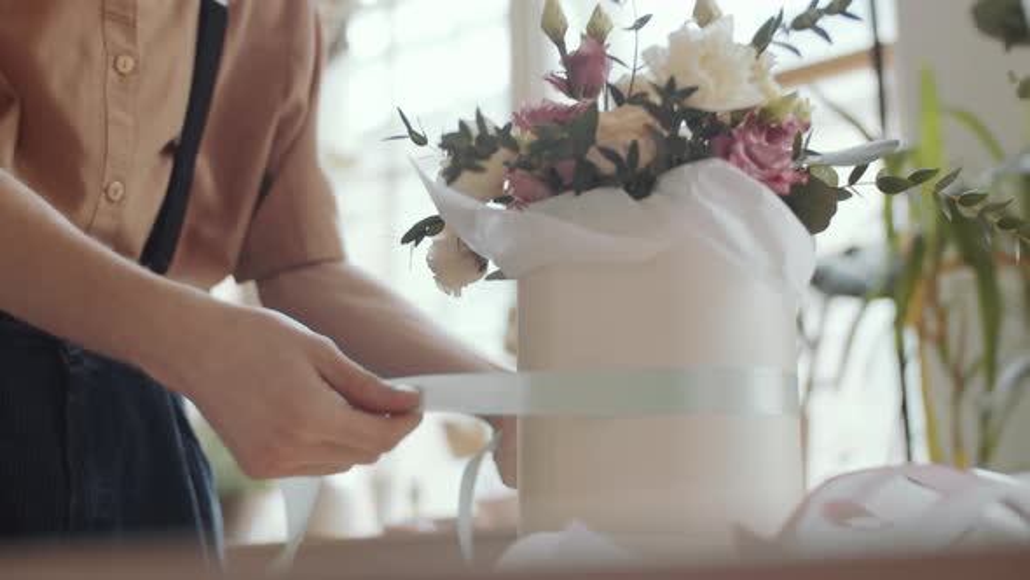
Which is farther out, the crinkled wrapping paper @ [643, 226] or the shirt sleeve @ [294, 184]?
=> The shirt sleeve, it's more distant.
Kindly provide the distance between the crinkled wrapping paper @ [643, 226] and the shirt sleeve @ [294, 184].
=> 51.1cm
